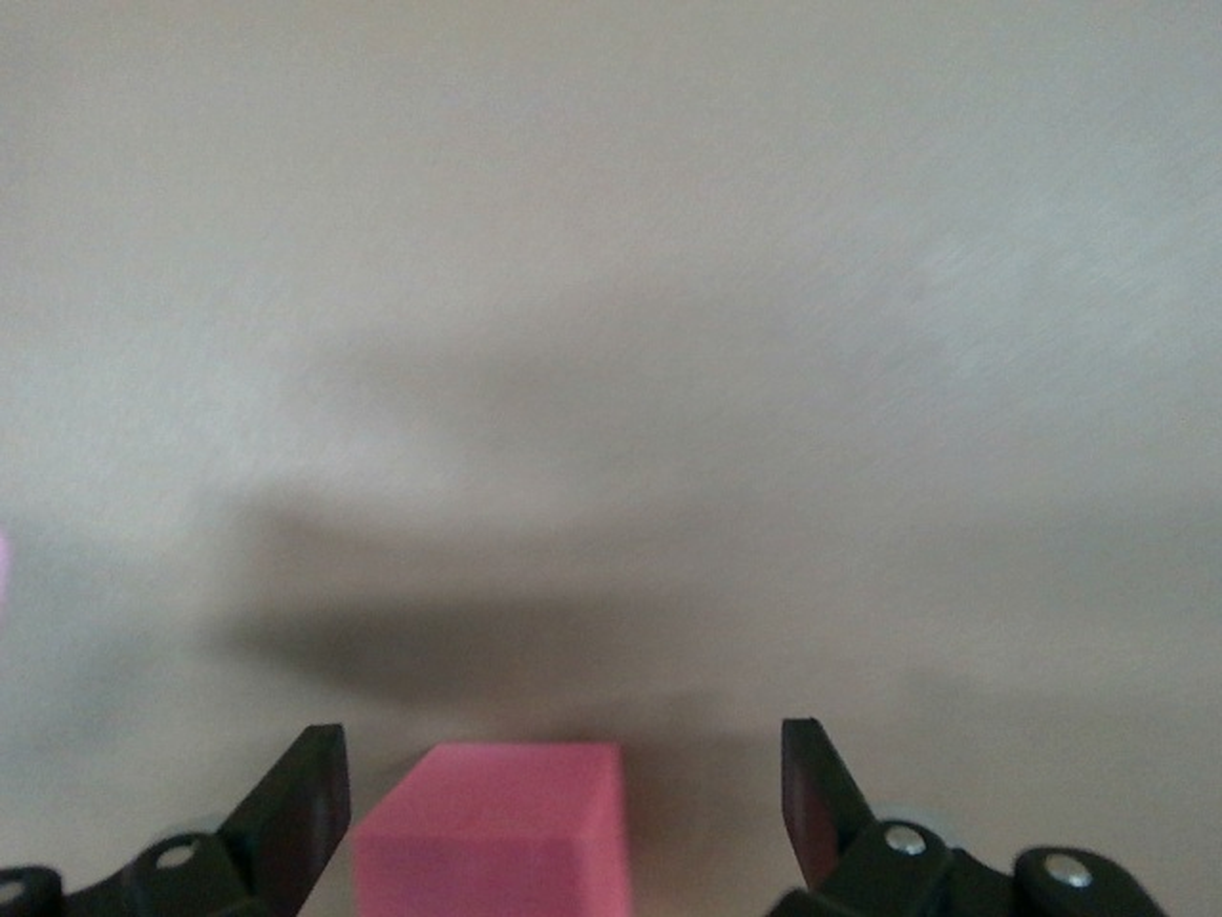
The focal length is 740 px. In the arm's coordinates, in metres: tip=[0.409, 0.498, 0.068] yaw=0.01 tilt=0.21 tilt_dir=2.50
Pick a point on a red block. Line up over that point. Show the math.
Red block: at (493, 828)
Spot straight below the gripper: (619, 650)
Offset right in the image ≈ -0.016 m
Offset up in the image ≈ -0.021 m
Image right, in the arm's axes = (cos(yaw), sin(yaw)) = (cos(0.01), sin(0.01)) = (1.000, 0.010)
Image up, in the arm's axes = (-sin(yaw), cos(yaw)) = (-0.010, 1.000)
Move = offset right × image right + offset up × image up = -0.016 × (1.000, 0.010) + (-0.021) × (-0.010, 1.000) = (-0.016, -0.021) m
New position = tip + move = (0.409, 0.498) + (-0.016, -0.021) = (0.393, 0.477) m
Length of the move = √((-0.016)² + (-0.021)²) = 0.026 m
Lined up already (within 0.02 m)? 0.026 ≥ 0.02, so no
